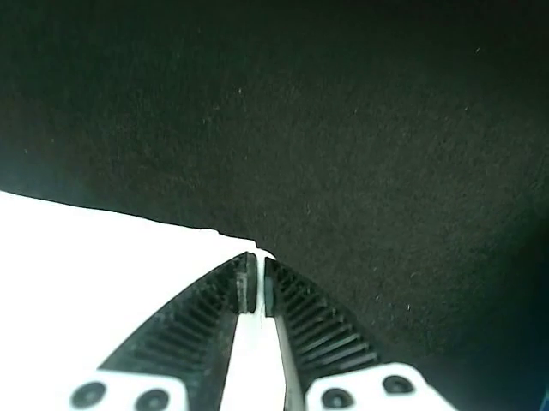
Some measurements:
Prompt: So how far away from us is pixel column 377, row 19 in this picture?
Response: 7.7 in

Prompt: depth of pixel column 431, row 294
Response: 7.9 in

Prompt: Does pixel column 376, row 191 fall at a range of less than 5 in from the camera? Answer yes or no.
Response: no

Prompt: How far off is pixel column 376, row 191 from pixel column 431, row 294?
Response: 2.4 in

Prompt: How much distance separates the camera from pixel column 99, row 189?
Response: 7.7 in

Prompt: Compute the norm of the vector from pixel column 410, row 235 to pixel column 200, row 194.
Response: 4.3 in

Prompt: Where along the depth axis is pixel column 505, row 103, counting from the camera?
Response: 7.8 in

